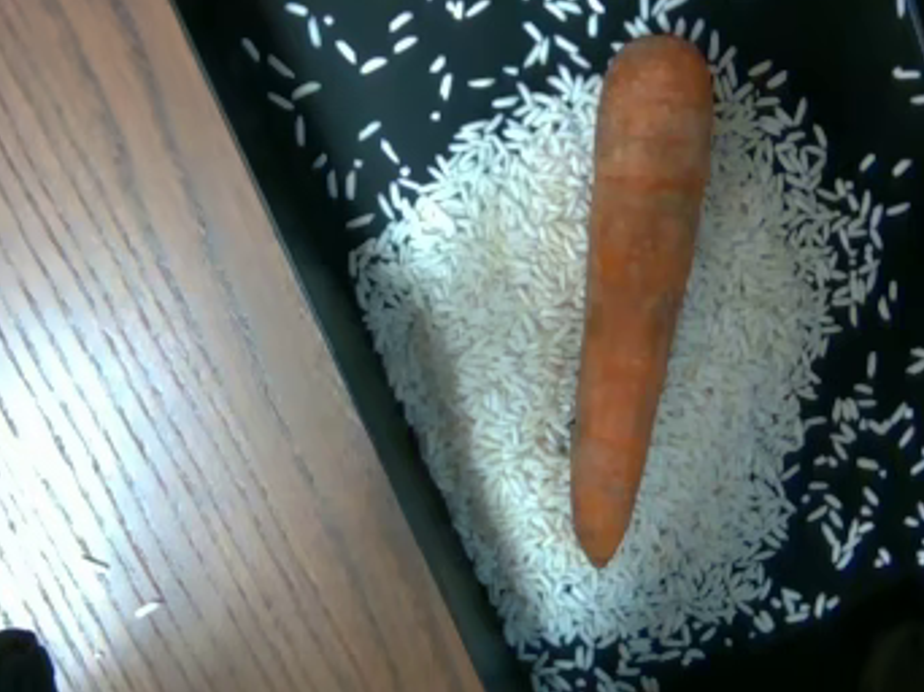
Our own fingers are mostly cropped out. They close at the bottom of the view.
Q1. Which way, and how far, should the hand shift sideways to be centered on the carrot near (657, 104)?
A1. About 0.046 m to the right, I think.

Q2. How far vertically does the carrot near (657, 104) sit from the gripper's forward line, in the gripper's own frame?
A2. 0.037 m up.

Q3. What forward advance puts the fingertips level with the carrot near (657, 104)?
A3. 0.136 m ahead.

